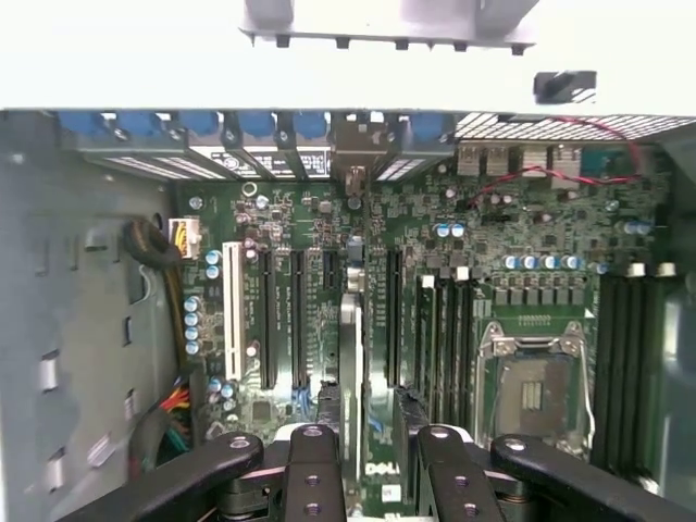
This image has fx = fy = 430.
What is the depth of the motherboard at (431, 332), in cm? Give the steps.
True size ≈ 27.4 cm
Edges: (192, 362), (599, 311)
Apparent size = √((599 − 192)² + (362 − 311)²) = 410 px
Depth = focal length × true size / apparent size = 430 × 27.4 / 410 = 28.7 cm
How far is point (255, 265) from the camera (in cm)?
27.5
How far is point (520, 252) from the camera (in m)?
0.281
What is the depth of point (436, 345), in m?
0.282
